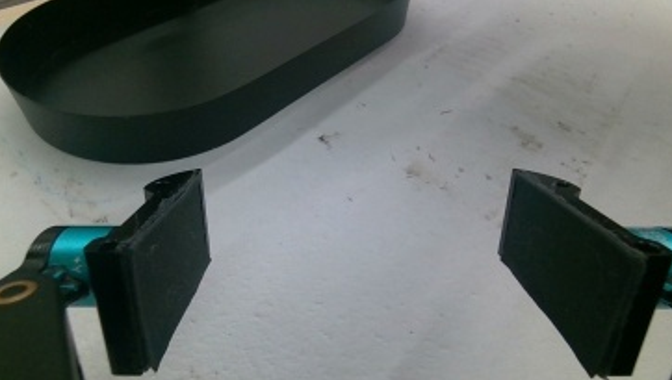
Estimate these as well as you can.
How much farther than point (x=155, y=115) is point (x=470, y=26) from the camera?
1. 8 cm 2. 16 cm
2.
How much farther than point (x=169, y=152) is point (x=448, y=108) from the camera?
1. 2 cm 2. 9 cm 3. 6 cm 4. 4 cm
3.
How much farther than point (x=435, y=230) is point (x=650, y=125) from the camera?
1. 35 cm 2. 8 cm 3. 16 cm
2.
Estimate how far from the lens the low upright wall at (x=231, y=114) is.
1. 9 cm 2. 20 cm
2.
Estimate how far from the lens point (x=364, y=212) is.
1. 19 cm 2. 9 cm 3. 13 cm
1.
